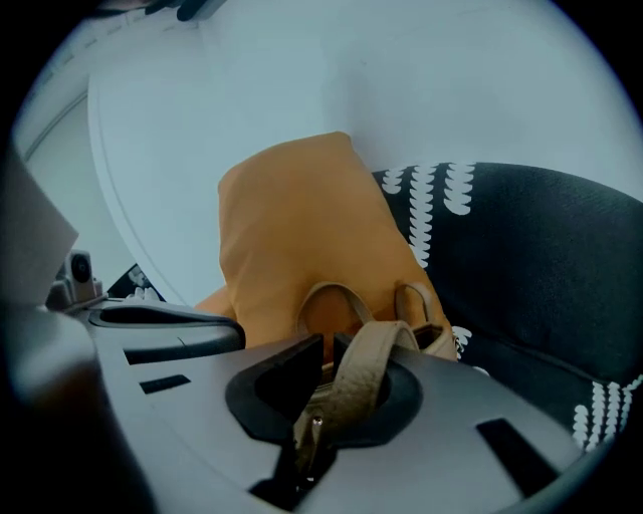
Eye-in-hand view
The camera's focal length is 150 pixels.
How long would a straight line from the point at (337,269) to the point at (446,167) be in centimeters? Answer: The distance is about 27.3 cm.
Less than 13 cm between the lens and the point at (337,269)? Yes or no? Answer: No
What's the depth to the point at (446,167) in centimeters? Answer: Around 20.8 cm.
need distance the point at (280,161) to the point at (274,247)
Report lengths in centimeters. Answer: That's roughly 16.8 cm.
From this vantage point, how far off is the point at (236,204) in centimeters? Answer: It's 24.7 cm away.
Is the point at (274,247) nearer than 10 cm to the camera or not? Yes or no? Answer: No
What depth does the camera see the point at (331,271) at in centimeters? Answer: Somewhere near 20.9 cm.
